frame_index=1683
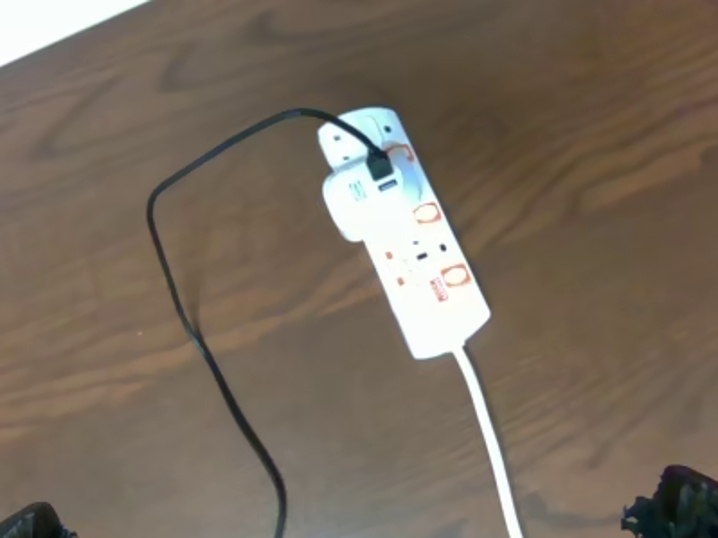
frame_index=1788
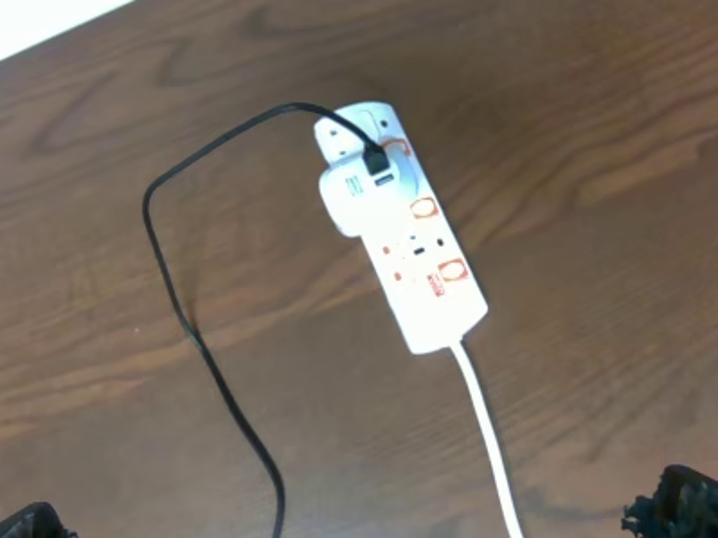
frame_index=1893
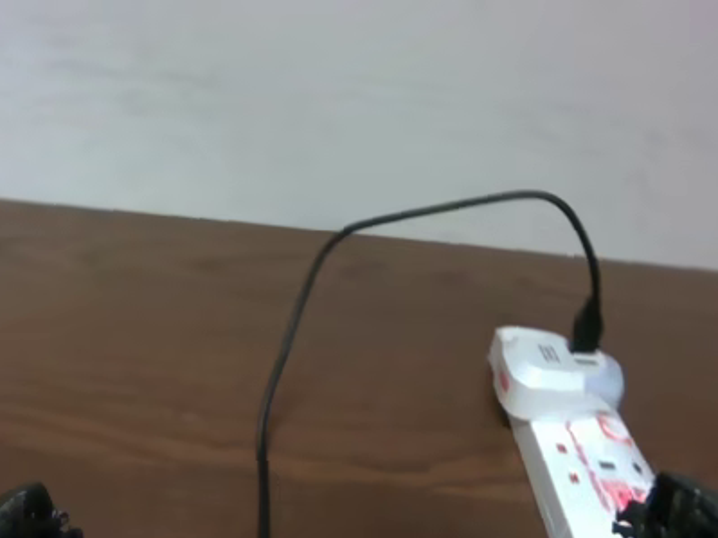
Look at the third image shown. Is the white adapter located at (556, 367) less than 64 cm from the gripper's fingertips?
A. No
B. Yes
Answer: B
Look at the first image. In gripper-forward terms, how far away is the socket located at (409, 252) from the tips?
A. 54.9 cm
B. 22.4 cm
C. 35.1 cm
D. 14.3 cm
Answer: C
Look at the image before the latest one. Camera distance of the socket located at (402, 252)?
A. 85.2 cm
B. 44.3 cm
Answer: B
